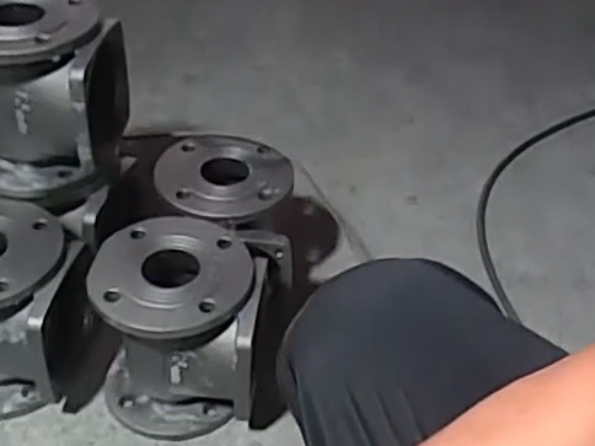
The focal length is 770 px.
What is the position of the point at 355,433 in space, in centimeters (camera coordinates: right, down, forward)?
(3.4, 12.2, 45.3)

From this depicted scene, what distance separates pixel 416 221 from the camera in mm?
1209

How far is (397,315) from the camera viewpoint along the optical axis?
473 millimetres

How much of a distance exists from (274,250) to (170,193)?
140mm

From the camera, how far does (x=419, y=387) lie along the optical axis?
45.1cm

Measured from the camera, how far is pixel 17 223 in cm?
88.1

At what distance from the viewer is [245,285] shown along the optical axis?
2.754 ft

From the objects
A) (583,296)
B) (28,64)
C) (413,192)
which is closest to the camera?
(28,64)

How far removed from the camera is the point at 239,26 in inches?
55.29

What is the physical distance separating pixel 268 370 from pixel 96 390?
0.222m

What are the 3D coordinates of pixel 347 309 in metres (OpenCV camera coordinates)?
(0.031, 0.053, 0.481)

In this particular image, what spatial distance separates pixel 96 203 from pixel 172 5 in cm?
55.4

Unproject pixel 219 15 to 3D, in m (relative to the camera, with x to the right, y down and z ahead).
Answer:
(-0.138, -0.370, 1.378)

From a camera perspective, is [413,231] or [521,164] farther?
[521,164]

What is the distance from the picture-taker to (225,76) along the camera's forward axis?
1298 millimetres

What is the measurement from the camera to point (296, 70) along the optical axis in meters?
1.320

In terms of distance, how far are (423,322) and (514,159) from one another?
3.152 ft

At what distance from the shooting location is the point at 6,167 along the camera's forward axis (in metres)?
0.909

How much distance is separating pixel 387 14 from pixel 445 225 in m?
0.425

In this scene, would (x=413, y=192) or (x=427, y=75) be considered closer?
(x=413, y=192)

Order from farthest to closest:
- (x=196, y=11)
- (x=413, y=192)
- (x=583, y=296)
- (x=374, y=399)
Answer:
(x=196, y=11) > (x=413, y=192) > (x=583, y=296) > (x=374, y=399)

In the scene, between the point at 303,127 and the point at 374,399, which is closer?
the point at 374,399

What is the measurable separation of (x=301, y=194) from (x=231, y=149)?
0.755 feet
